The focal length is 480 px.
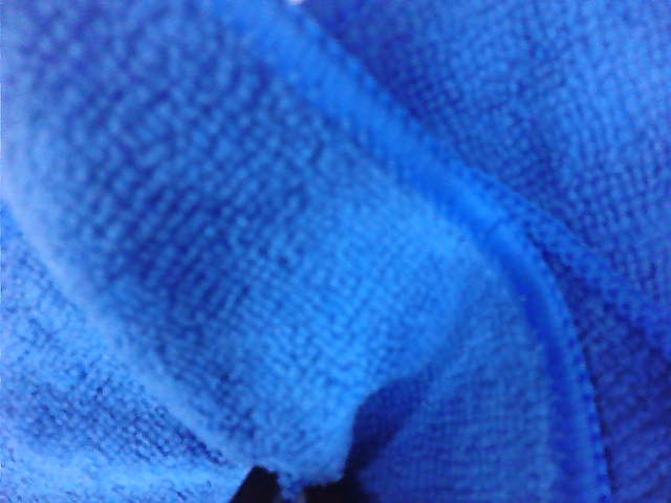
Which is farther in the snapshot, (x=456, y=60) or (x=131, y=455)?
(x=131, y=455)

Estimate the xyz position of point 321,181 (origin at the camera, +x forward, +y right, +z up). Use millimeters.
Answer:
(80, -3, 11)

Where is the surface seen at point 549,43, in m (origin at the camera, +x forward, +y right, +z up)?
(0.077, 0.033, 0.033)

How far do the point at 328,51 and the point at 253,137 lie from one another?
1.8 cm

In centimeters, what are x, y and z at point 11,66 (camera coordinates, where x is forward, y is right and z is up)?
(6.9, -4.8, 2.7)

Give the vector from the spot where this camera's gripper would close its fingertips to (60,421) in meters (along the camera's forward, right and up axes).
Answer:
(0.017, -0.057, -0.003)

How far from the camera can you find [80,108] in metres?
0.072

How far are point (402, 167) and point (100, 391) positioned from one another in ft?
0.275

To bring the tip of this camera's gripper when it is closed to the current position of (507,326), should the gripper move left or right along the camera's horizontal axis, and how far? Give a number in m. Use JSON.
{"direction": "right", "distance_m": 0.038}

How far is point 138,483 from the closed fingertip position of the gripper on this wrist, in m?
0.050

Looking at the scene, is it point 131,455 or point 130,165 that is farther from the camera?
point 131,455

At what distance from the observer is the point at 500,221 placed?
82 mm

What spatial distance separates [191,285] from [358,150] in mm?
36

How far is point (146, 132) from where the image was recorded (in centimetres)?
7.3

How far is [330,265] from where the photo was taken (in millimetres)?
83

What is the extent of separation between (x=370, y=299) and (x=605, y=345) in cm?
4.0

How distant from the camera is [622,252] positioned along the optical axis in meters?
0.080

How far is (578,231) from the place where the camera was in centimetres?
8.2

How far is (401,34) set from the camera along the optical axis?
0.078m

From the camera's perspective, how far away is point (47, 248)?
0.079m

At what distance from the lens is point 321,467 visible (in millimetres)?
87

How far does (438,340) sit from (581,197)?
0.035m

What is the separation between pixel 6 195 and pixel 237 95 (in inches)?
1.61
